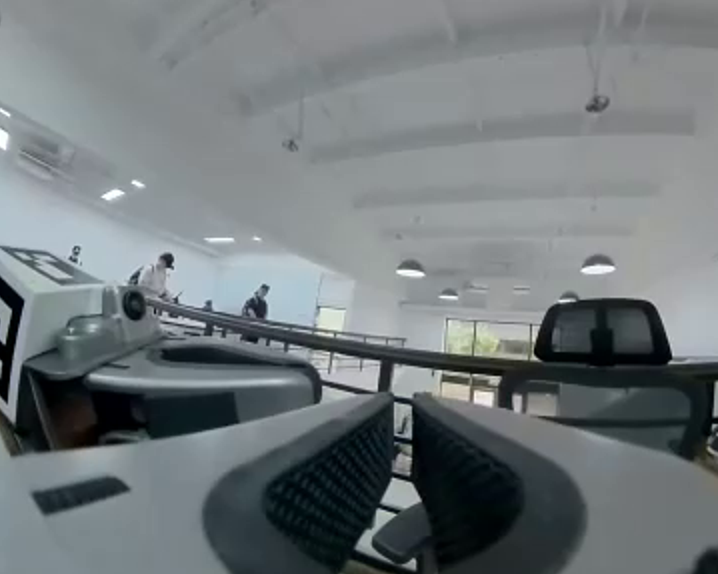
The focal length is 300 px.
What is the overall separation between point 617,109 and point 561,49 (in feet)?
4.295

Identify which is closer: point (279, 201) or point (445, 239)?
point (279, 201)

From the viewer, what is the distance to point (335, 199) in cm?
553.4

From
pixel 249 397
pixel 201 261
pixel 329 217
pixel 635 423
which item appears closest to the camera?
pixel 249 397

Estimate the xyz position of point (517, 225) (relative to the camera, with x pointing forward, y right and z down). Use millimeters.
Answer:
(5278, 3092, -1175)

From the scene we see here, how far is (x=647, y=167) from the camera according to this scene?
2.859 metres

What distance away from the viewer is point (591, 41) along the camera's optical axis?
1527 millimetres

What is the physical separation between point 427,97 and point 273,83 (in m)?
1.825

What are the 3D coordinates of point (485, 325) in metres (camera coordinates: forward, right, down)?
(6.514, 2.857, 0.925)

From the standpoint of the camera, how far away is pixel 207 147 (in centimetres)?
368.2

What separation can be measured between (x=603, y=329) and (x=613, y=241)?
579.1 cm

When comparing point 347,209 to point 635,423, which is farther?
point 347,209

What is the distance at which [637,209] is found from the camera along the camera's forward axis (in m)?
3.633

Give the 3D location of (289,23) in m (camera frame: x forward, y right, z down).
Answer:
(2.167, -0.743, -2.409)

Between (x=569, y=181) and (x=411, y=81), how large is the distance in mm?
3009

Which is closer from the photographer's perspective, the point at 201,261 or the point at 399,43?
the point at 399,43

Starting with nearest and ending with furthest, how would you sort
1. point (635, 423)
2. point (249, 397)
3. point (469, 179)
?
1. point (249, 397)
2. point (635, 423)
3. point (469, 179)

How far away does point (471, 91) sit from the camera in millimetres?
2677

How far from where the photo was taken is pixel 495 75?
238.5cm

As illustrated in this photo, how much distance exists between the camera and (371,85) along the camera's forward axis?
271.0 cm

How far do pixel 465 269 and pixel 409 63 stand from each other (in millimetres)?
4976

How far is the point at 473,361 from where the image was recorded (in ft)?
3.963

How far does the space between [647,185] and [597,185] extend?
857 millimetres
